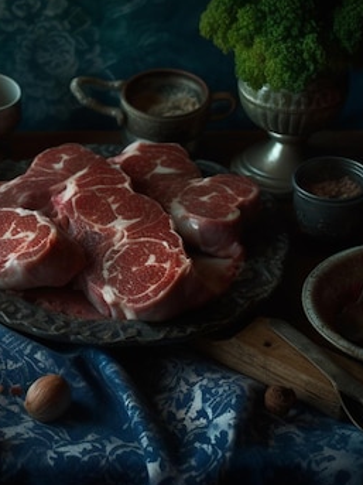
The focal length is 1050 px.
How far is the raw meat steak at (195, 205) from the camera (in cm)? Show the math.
Edge pixels: (112, 159), (245, 223)
Physical span ~ 30.3 cm
Apparent span = sqrt((245 - 112)**2 + (223 - 159)**2) = 148 px
Depth = focal length * physical span / apparent span = 1050 * 30.3 / 148 = 215.0 cm
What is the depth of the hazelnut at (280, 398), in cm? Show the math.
Edge pixels: (263, 399), (296, 399)
Physical span ~ 5.7 cm
Apparent span = 296 - 263 = 33 px
Depth = focal length * physical span / apparent span = 1050 * 5.7 / 33 = 181.4 cm
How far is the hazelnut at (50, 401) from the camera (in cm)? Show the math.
Edge pixels: (47, 374), (47, 423)
Physical span ~ 8.4 cm
Apparent span = 423 - 374 = 49 px
Depth = focal length * physical span / apparent span = 1050 * 8.4 / 49 = 180.0 cm
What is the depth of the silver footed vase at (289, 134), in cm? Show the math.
Edge pixels: (282, 90), (282, 194)
Physical span ~ 22.8 cm
Apparent span = 194 - 90 = 104 px
Depth = focal length * physical span / apparent span = 1050 * 22.8 / 104 = 230.2 cm
